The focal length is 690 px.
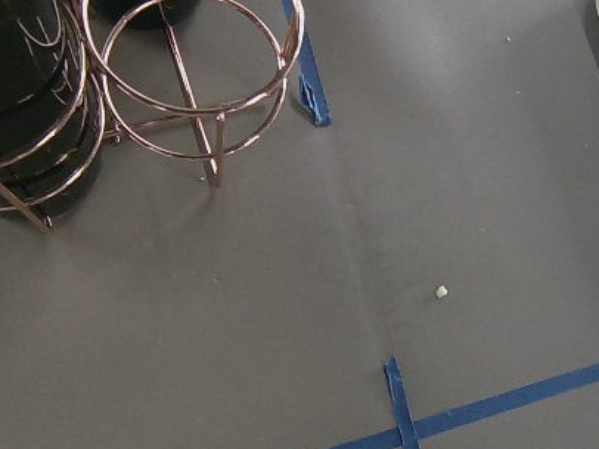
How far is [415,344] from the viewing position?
378 mm

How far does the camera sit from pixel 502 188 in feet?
1.331

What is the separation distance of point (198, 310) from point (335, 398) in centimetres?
8.6

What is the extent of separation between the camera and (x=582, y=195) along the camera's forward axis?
413 mm

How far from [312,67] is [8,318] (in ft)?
0.695

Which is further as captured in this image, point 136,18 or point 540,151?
point 540,151

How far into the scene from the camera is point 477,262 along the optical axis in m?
0.393

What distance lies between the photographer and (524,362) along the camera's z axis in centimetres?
38.6

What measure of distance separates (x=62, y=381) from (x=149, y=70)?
0.560ft

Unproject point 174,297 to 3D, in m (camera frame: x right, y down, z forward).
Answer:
(-0.065, 0.038, 0.362)

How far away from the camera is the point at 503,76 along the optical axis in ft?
1.385

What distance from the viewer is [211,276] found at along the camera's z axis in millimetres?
368

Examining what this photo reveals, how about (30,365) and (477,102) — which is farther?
(477,102)

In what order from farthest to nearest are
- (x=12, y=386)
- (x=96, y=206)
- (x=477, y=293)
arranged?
(x=477, y=293) → (x=96, y=206) → (x=12, y=386)

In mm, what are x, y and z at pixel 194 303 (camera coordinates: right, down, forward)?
(-55, 41, 363)

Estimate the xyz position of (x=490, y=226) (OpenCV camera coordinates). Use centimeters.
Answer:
(11.3, 0.1, 39.9)

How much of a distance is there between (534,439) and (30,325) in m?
0.273

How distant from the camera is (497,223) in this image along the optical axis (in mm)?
401

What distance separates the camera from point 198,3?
1.309ft

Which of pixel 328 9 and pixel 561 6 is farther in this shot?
pixel 561 6

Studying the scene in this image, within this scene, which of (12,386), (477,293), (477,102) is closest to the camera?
(12,386)

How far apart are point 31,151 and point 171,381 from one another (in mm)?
144

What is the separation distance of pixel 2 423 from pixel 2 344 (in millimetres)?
37
